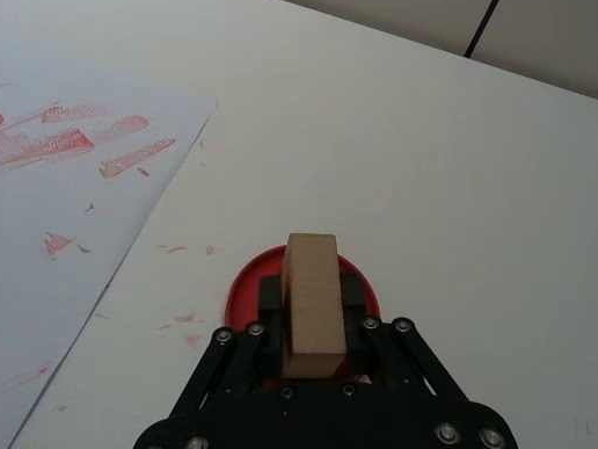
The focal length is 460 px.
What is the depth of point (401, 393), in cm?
10.9
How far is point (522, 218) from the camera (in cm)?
26.0
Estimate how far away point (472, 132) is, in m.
0.29
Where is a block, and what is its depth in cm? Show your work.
Pixel: (311, 274)
Edge pixels: (284, 305), (341, 305)
Size in the image = 341 - 284 = 57 px
True size ≈ 1.9 cm
Distance = focal length * true size / size in the image = 460 * 1.9 / 57 = 15.3 cm
